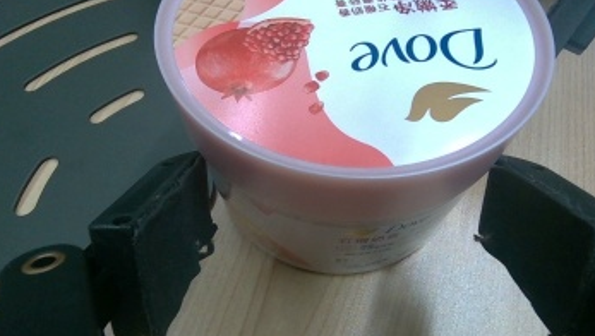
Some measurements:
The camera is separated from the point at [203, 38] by 0.079 meters.
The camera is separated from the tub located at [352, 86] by 0.072 meters.
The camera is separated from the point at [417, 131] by 0.066 meters.
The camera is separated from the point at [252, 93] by 0.072 meters.
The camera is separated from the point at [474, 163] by 0.066 meters.
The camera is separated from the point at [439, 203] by 0.078 meters.
